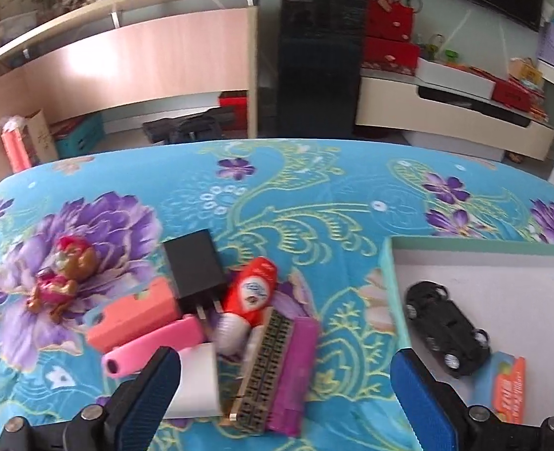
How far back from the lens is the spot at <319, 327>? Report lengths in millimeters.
192 millimeters.
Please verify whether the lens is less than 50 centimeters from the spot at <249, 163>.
Yes.
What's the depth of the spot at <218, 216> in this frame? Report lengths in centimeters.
27.6 centimeters.
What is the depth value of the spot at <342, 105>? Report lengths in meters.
1.184 meters.
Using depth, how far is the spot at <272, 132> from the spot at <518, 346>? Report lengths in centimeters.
130.1 centimeters.
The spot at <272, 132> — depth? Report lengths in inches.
53.0 inches.
